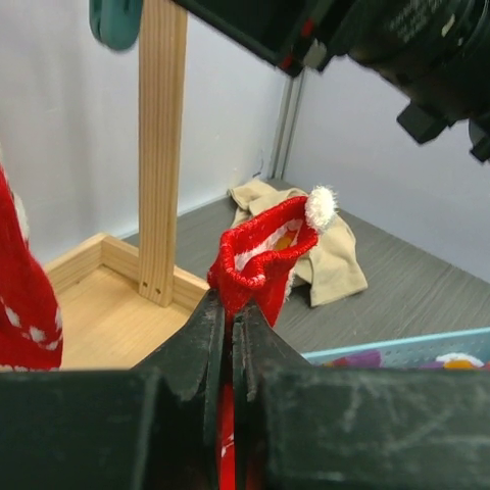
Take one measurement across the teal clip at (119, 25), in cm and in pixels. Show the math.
Physical size ≈ 1.7 cm
Opposite edges: (90, 25), (139, 25)
Size in pixels = 139 − 90 = 49 px
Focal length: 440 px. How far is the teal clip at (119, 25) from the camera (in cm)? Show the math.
Distance from the camera = focal length × physical size ÷ size in pixels = 440 × 1.7 ÷ 49 = 15.3 cm
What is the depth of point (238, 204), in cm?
85.7
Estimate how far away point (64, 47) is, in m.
0.536
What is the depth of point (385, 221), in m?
0.867
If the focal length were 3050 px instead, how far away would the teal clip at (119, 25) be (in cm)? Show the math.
Distance from the camera = focal length × physical size ÷ size in pixels = 3050 × 1.7 ÷ 49 = 105.8 cm
